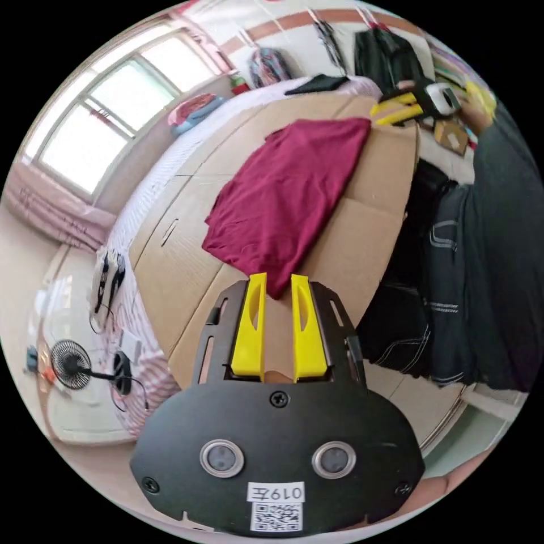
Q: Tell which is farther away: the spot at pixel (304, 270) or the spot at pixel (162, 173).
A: the spot at pixel (162, 173)
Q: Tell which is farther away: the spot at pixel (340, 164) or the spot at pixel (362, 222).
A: the spot at pixel (340, 164)
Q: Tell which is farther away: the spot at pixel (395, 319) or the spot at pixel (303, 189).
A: the spot at pixel (303, 189)
